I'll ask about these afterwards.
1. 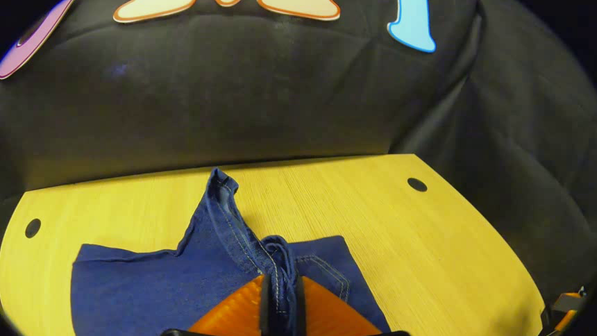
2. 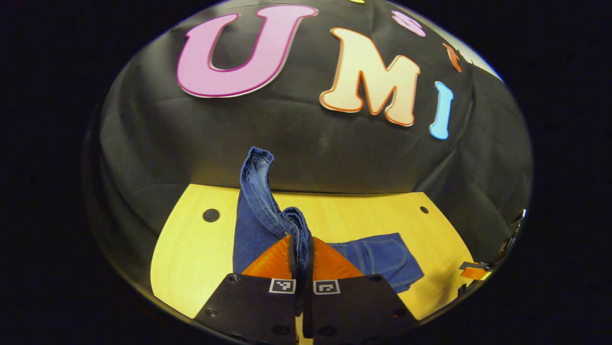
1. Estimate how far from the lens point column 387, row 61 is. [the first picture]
39.4 cm
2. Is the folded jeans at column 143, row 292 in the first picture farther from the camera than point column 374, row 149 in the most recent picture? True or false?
false
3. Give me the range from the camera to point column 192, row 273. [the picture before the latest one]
19.1 cm
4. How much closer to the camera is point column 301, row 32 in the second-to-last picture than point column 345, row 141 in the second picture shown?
8.6 cm
